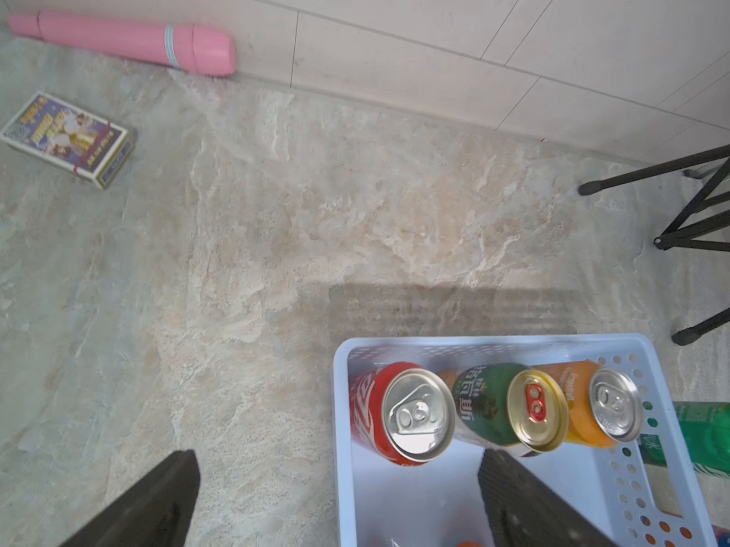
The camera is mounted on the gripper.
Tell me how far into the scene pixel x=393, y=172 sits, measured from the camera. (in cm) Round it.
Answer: I'd estimate 40 cm.
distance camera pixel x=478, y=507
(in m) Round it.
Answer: Estimated at 0.30 m.
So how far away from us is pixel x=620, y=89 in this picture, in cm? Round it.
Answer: Pixel x=620, y=89 sits about 47 cm away.
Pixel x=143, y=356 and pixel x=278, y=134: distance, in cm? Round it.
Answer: I get 26 cm.
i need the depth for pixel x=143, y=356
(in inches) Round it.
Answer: Somewhere near 10 in.
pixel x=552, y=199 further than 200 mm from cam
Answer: yes
